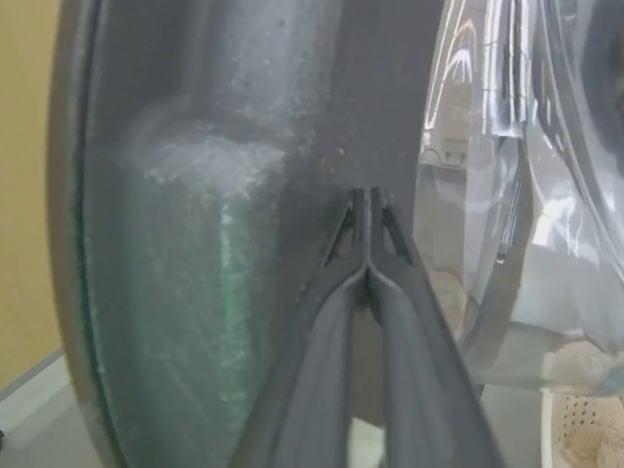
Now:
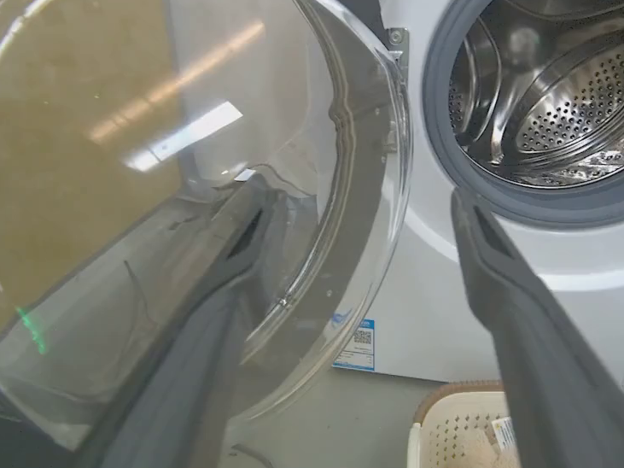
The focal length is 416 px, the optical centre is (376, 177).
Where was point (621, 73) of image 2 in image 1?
out of view
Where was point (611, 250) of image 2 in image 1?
out of view
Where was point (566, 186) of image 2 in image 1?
out of view
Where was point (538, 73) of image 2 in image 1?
out of view
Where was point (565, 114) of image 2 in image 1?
out of view
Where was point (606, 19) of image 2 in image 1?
out of view
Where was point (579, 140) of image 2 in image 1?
out of view
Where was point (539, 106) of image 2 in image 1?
out of view
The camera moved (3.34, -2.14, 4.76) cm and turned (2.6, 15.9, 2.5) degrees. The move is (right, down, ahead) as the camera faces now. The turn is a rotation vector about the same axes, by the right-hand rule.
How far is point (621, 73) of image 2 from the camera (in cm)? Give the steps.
In image 1: out of view, so can't triangulate
Estimated depth ~ 72.7 cm
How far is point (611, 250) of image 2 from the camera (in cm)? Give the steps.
In image 1: out of view, so can't triangulate
Estimated depth ~ 51.3 cm
